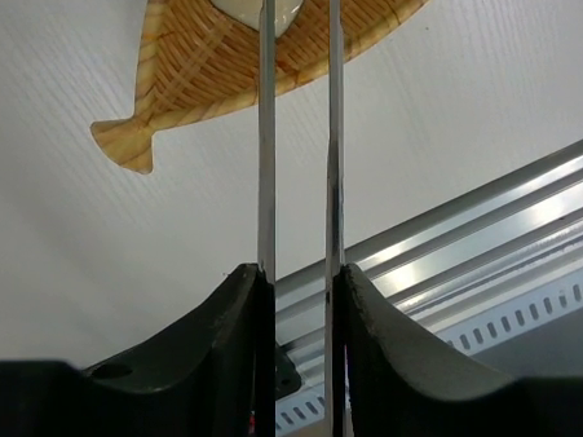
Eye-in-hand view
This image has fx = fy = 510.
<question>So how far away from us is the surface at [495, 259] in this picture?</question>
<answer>13.7 inches.</answer>
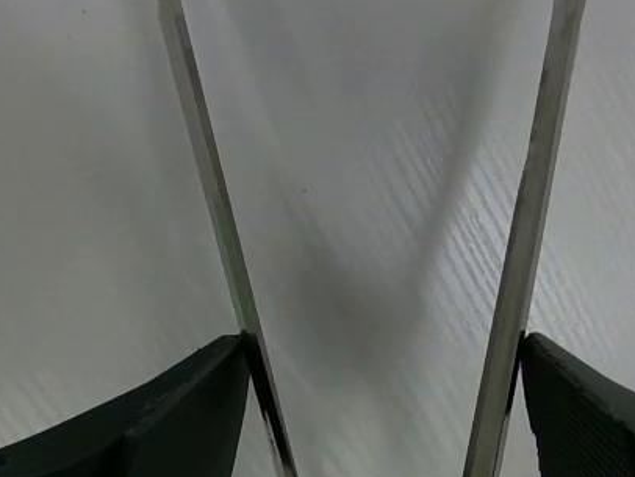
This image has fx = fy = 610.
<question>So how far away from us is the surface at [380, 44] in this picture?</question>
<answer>7.4 inches.</answer>
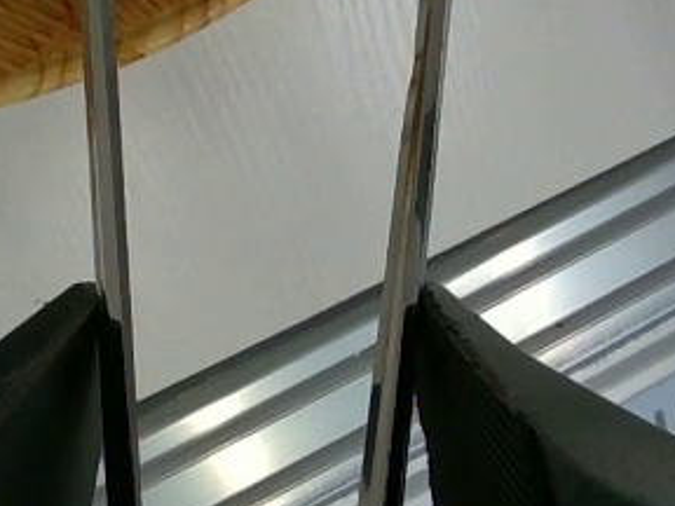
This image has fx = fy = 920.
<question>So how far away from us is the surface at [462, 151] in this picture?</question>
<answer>12.8 inches.</answer>
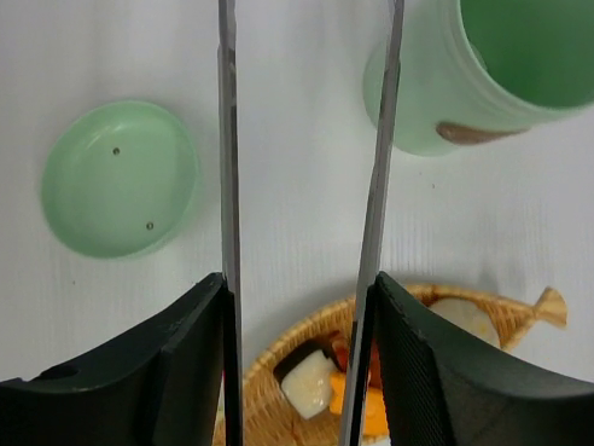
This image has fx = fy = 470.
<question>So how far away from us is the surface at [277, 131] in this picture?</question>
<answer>14.3 inches.</answer>
